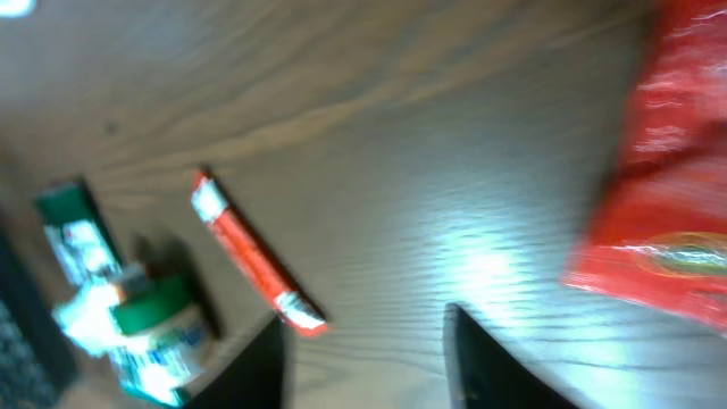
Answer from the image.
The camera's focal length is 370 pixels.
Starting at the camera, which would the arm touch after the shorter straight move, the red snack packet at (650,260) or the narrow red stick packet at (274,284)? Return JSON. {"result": "the red snack packet"}
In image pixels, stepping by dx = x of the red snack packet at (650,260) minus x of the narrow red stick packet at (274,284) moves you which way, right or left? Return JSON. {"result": "right"}
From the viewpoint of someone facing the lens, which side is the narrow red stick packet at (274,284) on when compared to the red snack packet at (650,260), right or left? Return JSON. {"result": "right"}
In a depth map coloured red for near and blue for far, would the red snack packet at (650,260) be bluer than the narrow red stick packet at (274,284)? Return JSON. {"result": "no"}
